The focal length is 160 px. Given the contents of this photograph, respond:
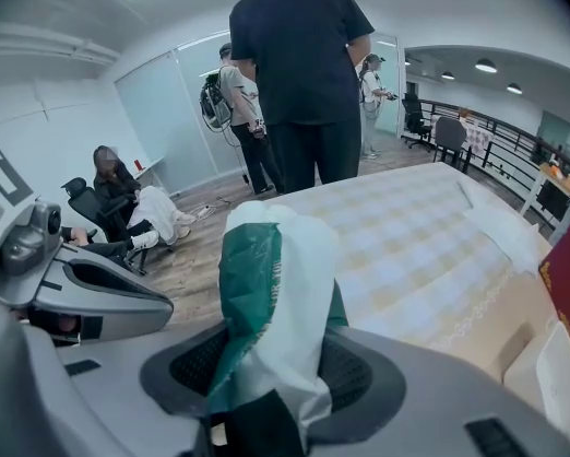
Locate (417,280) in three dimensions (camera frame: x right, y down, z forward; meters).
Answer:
(0.198, 0.073, 0.203)

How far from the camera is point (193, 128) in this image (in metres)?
2.379

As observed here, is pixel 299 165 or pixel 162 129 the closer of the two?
pixel 299 165

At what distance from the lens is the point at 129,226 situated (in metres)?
1.195

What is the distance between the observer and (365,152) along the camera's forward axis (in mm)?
2751

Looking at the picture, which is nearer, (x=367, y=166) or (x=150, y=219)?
(x=150, y=219)

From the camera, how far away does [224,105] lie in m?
1.457

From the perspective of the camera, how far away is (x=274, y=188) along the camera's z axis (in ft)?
7.087

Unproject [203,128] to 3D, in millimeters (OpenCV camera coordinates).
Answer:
(-1353, -1728, 2433)

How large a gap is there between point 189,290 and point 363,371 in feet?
4.693

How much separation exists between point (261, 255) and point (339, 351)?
0.067 m

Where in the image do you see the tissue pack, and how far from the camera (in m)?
(283, 267), 0.094 m

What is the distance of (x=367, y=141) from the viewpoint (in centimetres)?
317.4

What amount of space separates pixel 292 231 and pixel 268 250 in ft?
0.066

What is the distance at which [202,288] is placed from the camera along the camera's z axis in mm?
1158

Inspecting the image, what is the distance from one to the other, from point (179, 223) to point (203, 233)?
0.924ft

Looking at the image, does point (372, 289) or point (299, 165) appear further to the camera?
point (299, 165)

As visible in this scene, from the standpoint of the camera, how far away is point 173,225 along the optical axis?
4.899 feet
